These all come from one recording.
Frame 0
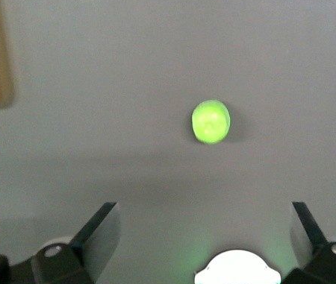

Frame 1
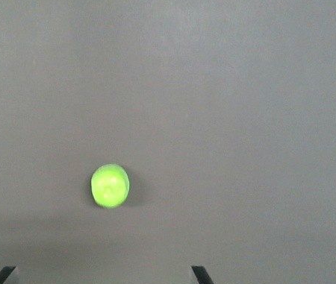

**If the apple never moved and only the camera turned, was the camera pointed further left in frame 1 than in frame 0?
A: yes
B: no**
B

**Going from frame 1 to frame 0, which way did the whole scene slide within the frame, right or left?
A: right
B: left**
A

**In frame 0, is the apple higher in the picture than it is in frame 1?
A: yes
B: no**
A

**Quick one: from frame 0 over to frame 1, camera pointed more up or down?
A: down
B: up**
B

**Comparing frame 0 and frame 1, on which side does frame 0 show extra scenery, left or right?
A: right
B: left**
B

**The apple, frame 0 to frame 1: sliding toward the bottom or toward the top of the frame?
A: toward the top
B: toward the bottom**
B

